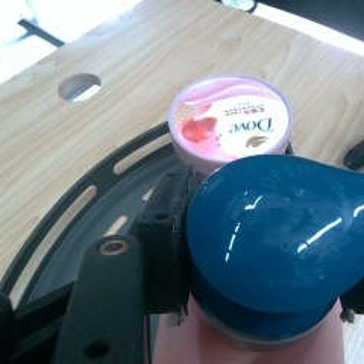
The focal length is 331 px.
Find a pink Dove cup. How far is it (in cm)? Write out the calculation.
Position in the image: (231, 126)
Edge pixels: (171, 136), (286, 104)
Size in the image = sqrt((286 - 171)**2 + (136 - 104)**2) = 119 px
True size ~ 9.4 cm
Distance from the camera = focal length * true size / size in the image = 331 * 9.4 / 119 = 26.1 cm
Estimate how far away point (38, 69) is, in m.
0.408
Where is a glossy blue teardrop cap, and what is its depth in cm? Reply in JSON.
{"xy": [299, 228], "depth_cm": 7.2}
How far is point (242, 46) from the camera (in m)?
0.429
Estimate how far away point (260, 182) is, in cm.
7.9
